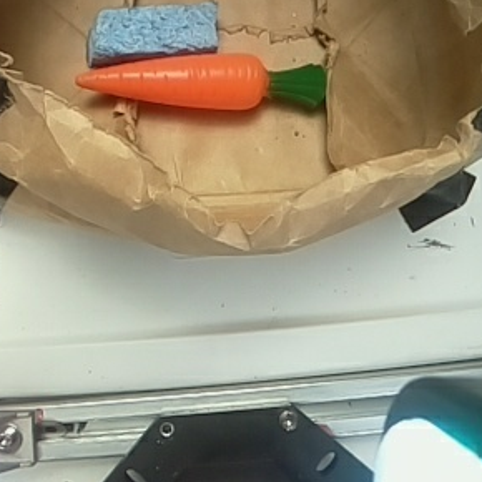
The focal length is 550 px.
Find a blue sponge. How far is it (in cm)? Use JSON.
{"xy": [152, 29], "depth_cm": 27.3}
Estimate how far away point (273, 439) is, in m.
0.257
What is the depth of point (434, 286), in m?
0.284
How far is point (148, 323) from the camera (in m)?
0.287
